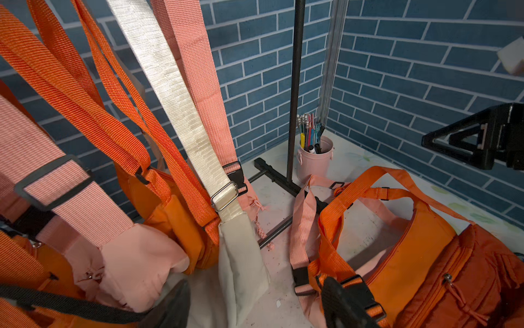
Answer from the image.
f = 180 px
Is the strap at pixel (142,32) less than 17 cm from the gripper's fingertips? Answer yes or no. no
From fingertips to the bag at pixel (404,269), what's the distance? About 37.9 cm straight-line.
